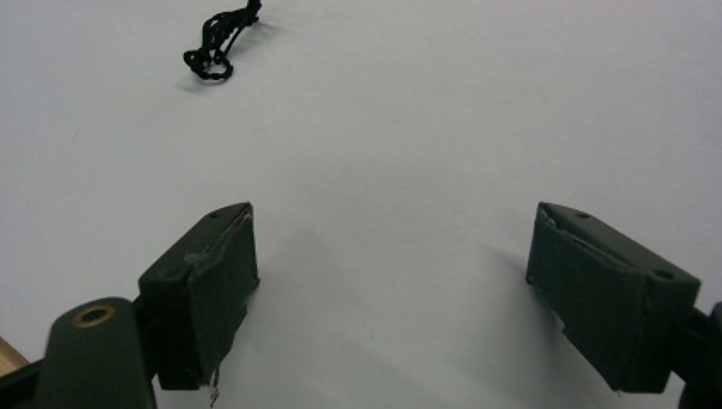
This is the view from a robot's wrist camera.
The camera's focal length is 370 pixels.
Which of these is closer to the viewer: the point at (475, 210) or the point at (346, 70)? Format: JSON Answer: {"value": "point at (475, 210)"}
